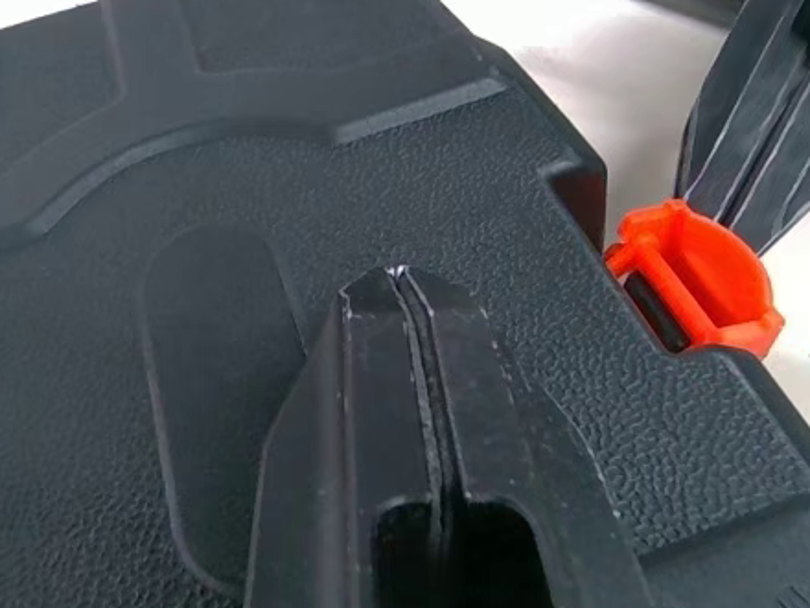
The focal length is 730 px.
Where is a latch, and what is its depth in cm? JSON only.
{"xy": [691, 279], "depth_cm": 11.4}
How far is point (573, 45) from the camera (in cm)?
20.8
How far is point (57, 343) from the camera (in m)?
0.106
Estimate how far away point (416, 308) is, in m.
0.087
